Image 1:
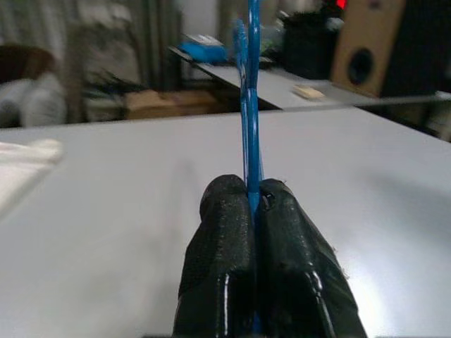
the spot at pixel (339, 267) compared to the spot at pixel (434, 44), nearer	The spot at pixel (339, 267)
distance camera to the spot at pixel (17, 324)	19 cm
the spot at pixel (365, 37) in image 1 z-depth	85 cm
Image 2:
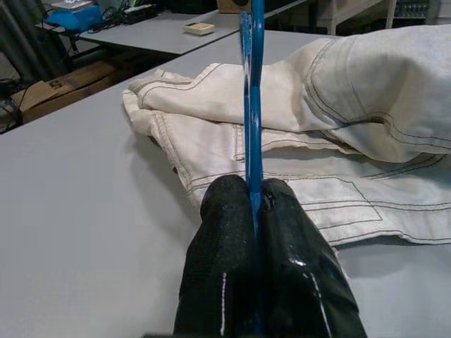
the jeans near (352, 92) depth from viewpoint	24 cm
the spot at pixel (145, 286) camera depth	22 cm
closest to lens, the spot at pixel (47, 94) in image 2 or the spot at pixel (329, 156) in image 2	The spot at pixel (329, 156) in image 2
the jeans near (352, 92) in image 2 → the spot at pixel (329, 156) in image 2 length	6 cm
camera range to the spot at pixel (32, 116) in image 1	104 cm
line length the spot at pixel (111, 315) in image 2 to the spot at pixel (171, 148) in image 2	14 cm
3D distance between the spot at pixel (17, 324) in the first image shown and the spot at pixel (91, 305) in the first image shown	5 cm
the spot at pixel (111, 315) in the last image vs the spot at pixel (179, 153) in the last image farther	The spot at pixel (179, 153) in the last image
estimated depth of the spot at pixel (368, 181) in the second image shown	24 cm
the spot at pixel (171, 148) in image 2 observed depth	26 cm
